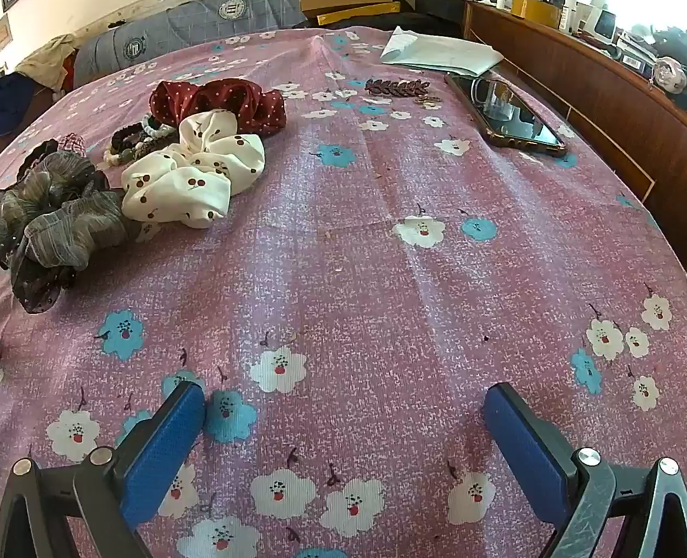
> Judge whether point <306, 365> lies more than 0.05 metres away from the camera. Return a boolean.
True
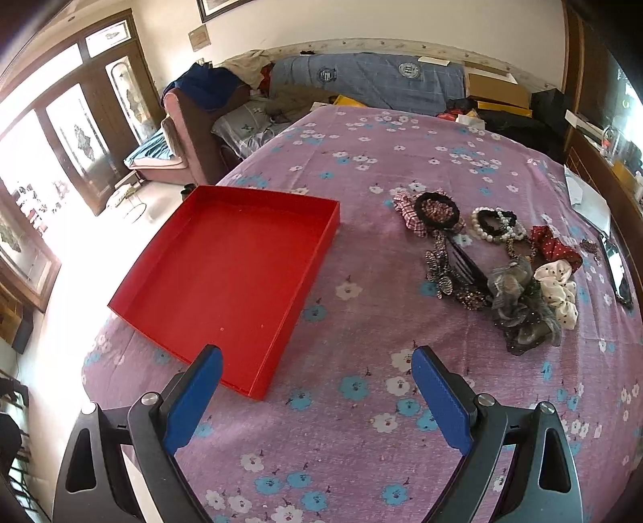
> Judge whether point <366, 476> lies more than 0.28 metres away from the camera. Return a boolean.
False
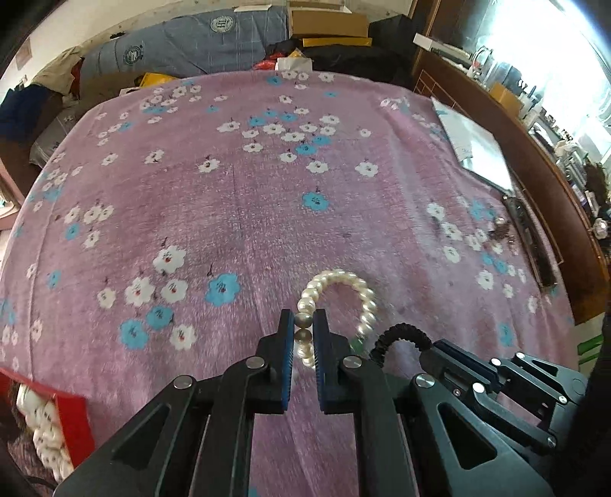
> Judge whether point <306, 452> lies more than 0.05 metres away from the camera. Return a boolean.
True
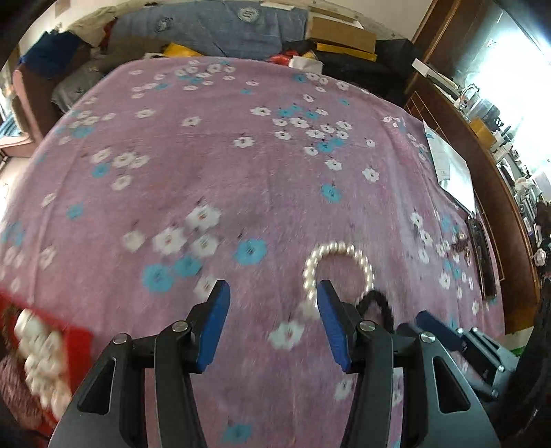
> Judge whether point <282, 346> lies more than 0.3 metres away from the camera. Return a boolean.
False
